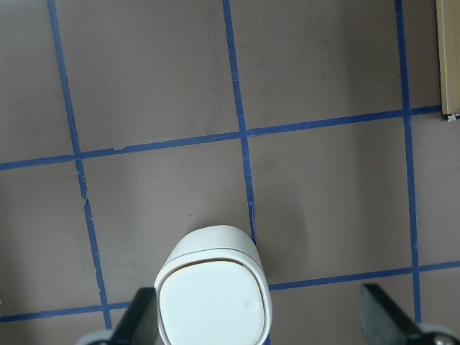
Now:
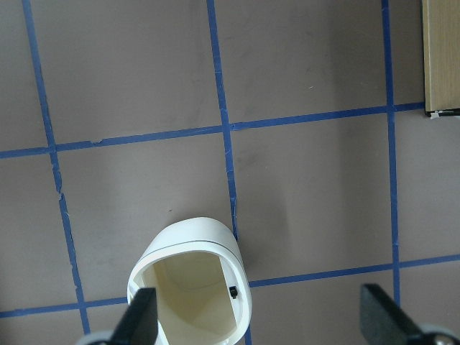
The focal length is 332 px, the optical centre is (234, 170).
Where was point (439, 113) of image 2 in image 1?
[456, 116]
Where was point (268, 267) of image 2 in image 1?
[286, 270]
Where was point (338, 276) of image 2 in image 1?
[357, 280]
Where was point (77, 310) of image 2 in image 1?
[101, 312]
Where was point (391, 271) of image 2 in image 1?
[410, 275]
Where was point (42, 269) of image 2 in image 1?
[68, 273]
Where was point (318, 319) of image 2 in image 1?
[337, 323]
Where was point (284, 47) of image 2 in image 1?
[299, 55]
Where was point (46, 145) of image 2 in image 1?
[72, 153]
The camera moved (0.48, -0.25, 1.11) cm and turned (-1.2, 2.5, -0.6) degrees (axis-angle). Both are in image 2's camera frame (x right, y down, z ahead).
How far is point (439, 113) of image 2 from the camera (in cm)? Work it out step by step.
Match in image 1: (456, 116)
Lens distortion: small
With the camera's turn undone = (456, 116) rotated by (1.2, -2.5, 0.6) degrees = (437, 113)
Disparity in x = 437 - 439 = -2 px, too small to triangulate
Depth: about 46.2 cm
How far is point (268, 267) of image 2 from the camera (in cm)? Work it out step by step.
Match in image 1: (286, 270)
Lens distortion: small
With the camera's turn undone = (286, 270) rotated by (1.2, -2.5, 0.6) degrees = (270, 262)
Disparity in y = 262 - 267 = -5 px, too small to triangulate
Depth: about 50.2 cm
